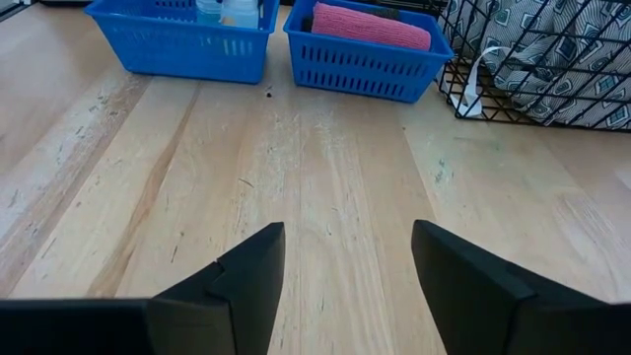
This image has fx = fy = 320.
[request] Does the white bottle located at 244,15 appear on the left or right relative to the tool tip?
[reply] left
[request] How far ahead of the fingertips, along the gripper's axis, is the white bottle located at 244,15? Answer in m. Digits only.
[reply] 0.223
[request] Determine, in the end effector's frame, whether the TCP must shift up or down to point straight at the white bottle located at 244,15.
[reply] up
